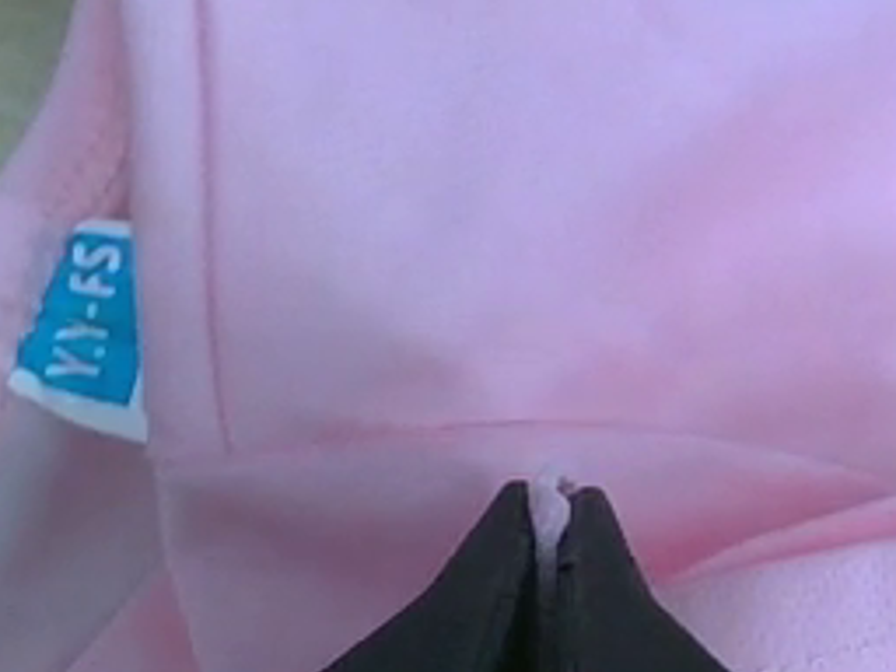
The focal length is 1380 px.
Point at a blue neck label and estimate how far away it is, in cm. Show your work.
Location: (82, 330)
Opposite edges: (66, 241), (80, 426)
Size in the image = √((80 - 66)² + (426 - 241)²) = 186 px
Actual size ≈ 2.2 cm
Distance from the camera = focal length · actual size / size in the image = 1380 · 2.2 / 186 = 16.3 cm
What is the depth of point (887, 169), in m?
0.203
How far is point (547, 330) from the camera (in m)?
0.180
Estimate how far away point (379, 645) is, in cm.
10.0
